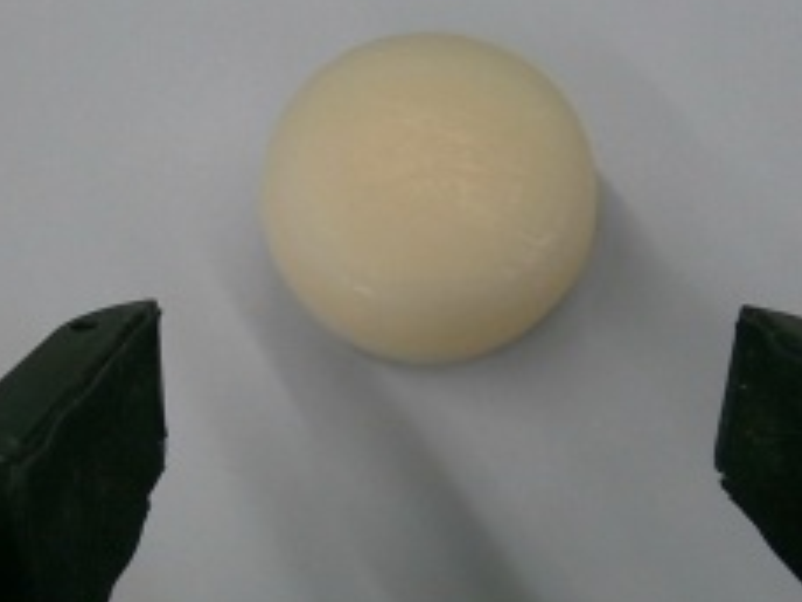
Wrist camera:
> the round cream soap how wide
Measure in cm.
6.9 cm
